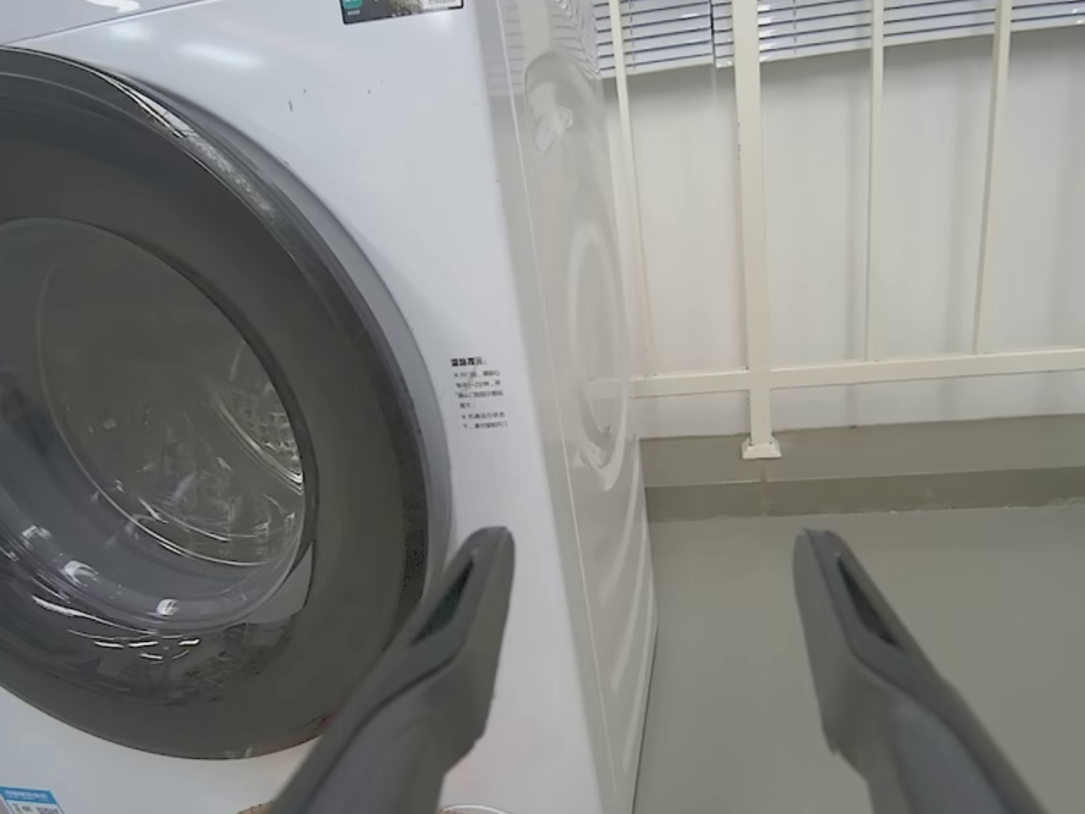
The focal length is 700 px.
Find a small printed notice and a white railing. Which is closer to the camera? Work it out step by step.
Small printed notice: at (475, 374), depth ≈ 43.3 cm
White railing: at (1058, 360), depth ≈ 117.4 cm
Comparison: 43.3 < 117.4
Answer: small printed notice
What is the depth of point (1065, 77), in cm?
111.1
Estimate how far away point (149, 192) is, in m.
0.390
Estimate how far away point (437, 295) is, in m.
0.419
